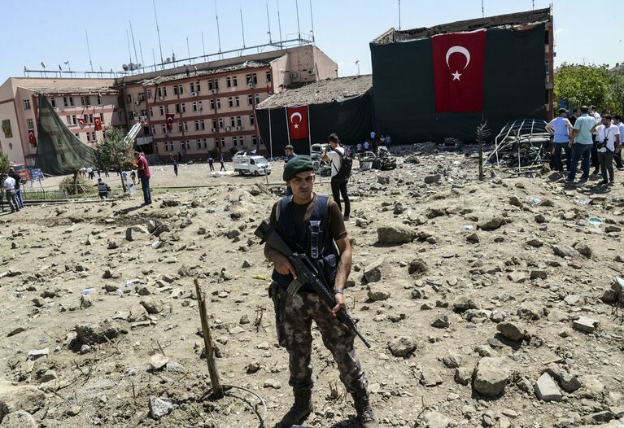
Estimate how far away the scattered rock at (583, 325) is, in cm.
418.0
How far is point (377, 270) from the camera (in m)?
5.994
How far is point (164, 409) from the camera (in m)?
3.715
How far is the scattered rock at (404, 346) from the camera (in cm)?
425.4
